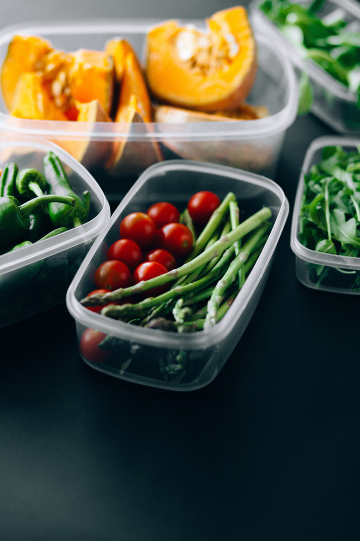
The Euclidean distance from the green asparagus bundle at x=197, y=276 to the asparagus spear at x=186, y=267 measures 12 millimeters.
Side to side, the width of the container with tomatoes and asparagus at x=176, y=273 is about 115 millimeters.
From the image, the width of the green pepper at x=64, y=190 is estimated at 30 millimeters.
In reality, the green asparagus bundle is 73 millimeters wide.
